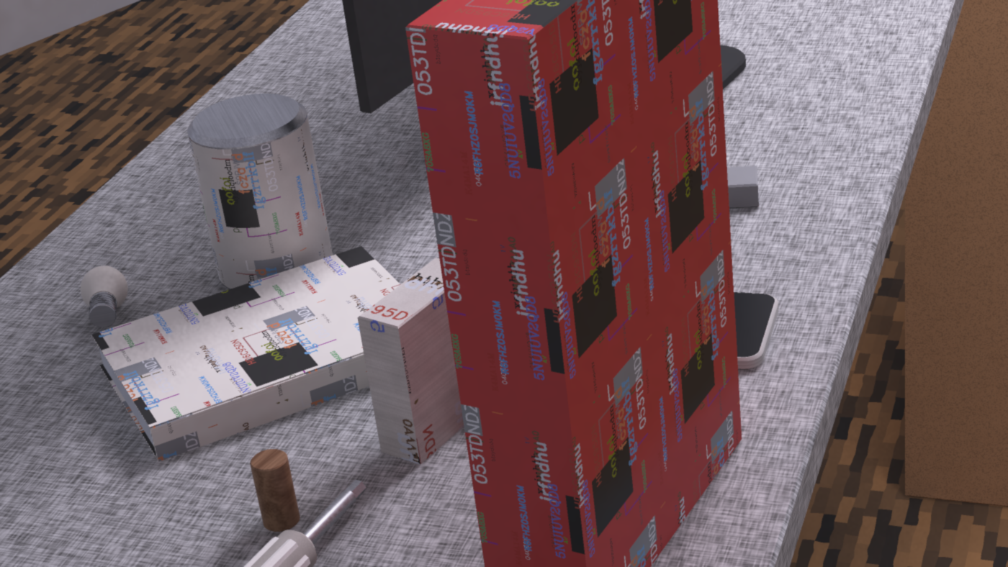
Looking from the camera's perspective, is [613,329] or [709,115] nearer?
[613,329]

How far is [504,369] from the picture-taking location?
2.446ft

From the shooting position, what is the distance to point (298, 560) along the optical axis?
33.56 inches

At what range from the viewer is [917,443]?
2.302 m

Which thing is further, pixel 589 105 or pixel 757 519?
pixel 757 519

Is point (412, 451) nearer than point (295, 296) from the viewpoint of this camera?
Yes

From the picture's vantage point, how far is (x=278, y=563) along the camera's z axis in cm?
84.4

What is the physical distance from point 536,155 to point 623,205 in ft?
0.271

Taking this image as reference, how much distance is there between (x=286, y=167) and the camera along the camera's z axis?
3.539 feet

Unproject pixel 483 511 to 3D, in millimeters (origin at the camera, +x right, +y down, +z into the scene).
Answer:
(-9, 102, 795)

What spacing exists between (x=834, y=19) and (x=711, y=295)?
617 mm

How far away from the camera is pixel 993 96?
2.033 meters

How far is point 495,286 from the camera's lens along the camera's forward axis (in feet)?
2.380

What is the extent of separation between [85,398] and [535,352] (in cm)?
40.0

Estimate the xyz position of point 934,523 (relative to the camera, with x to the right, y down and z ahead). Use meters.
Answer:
(0.555, 0.310, 2.297)

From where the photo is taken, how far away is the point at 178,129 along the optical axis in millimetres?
1364

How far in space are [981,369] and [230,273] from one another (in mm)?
1347
